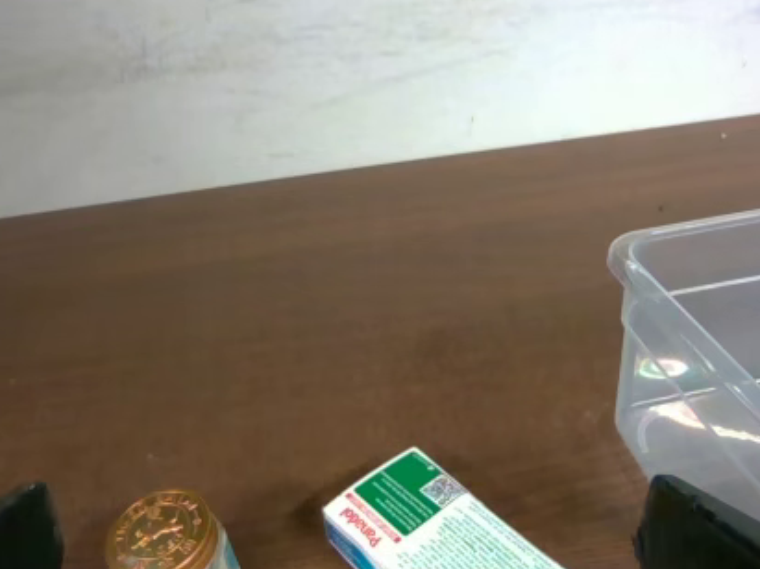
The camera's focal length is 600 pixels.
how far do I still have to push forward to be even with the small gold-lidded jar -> approximately 78 mm
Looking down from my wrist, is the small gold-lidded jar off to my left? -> yes
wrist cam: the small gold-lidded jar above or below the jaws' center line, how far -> 101 mm down
